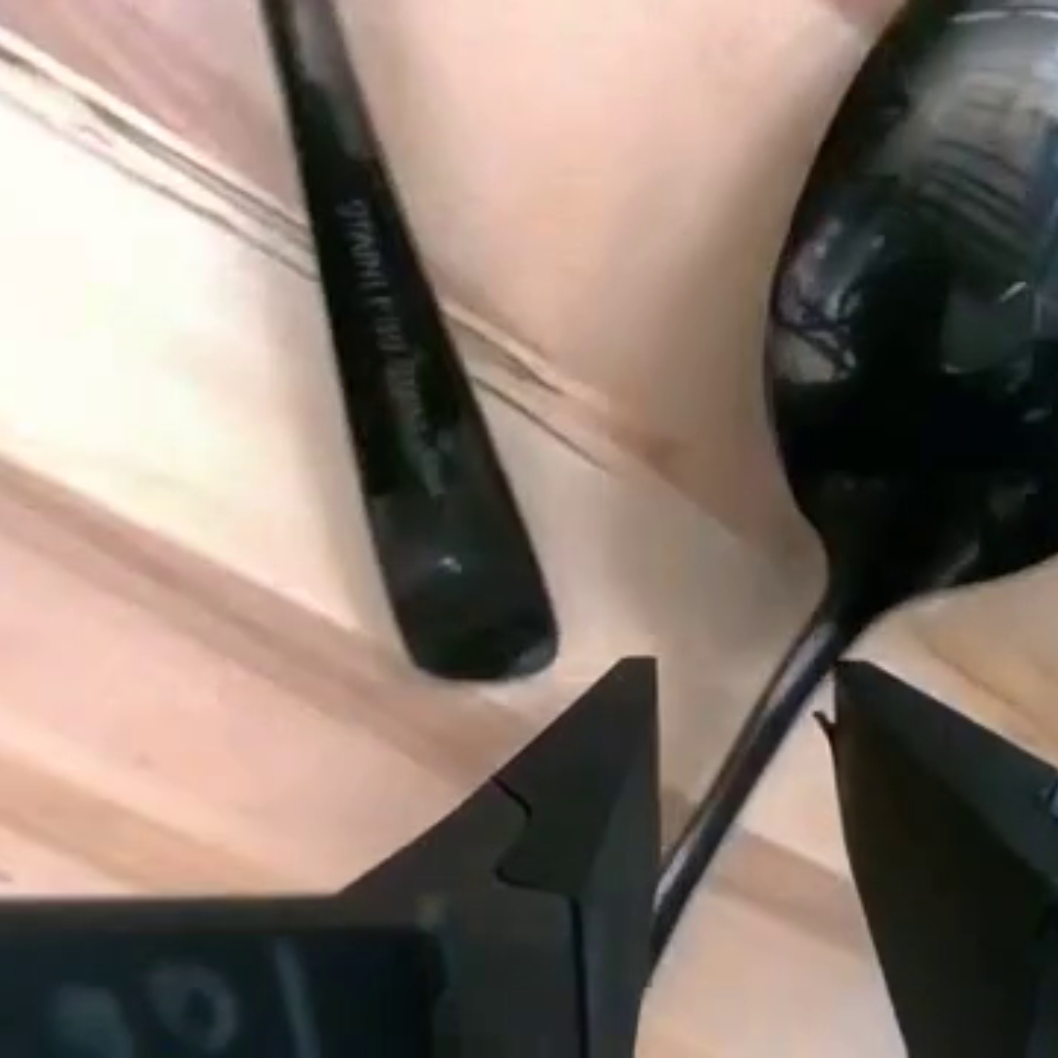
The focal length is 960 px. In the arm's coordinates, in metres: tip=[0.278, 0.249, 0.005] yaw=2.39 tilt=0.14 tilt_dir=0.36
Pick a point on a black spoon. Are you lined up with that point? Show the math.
Black spoon: at (1038, 221)
Spot straight below the gripper: (758, 633)
Offset right in the image ≈ 0.020 m
Offset up in the image ≈ 0.053 m
Image right, in the arm's axes = (cos(yaw), sin(yaw)) = (cos(2.39), sin(2.39)) = (-0.731, 0.683)
Image up, in the arm's axes = (-sin(yaw), cos(yaw)) = (-0.683, -0.731)
Move = offset right · image right + offset up · image up = 0.020 · (-0.731, 0.683) + 0.053 · (-0.683, -0.731) = (-0.051, -0.025) m
Target = tip + move = (0.278, 0.249) + (-0.051, -0.025) = (0.227, 0.224) m
Length of the move = √((-0.051)² + (-0.025)²) = 0.057 m
Lined up (within 0.02 m)? 0.057 ≥ 0.02, so no
